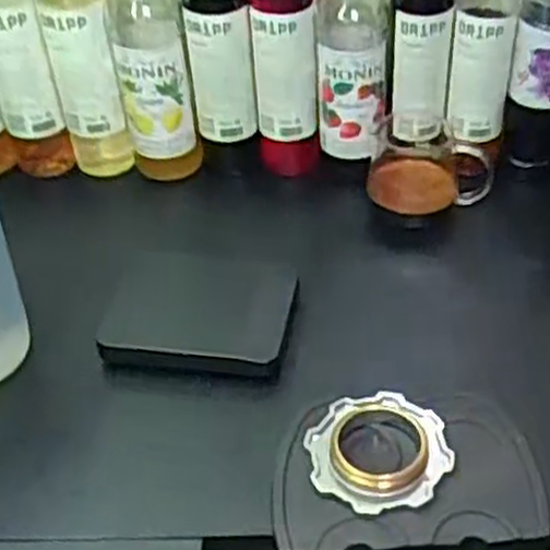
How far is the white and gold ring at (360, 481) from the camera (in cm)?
66.4
